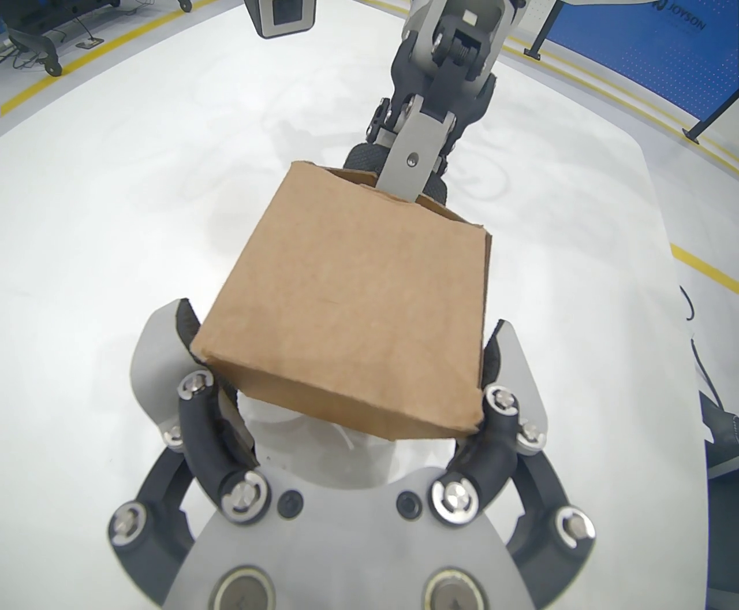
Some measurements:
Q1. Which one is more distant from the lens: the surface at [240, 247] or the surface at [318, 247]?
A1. The surface at [240, 247]

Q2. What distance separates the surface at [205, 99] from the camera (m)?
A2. 0.236 metres

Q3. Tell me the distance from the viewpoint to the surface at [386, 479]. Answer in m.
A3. 0.135 metres

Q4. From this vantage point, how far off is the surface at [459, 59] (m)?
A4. 0.101 metres

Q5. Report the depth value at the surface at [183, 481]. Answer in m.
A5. 0.077 metres

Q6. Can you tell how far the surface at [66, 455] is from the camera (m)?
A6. 0.112 metres

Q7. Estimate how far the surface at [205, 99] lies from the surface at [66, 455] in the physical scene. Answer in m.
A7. 0.282 metres

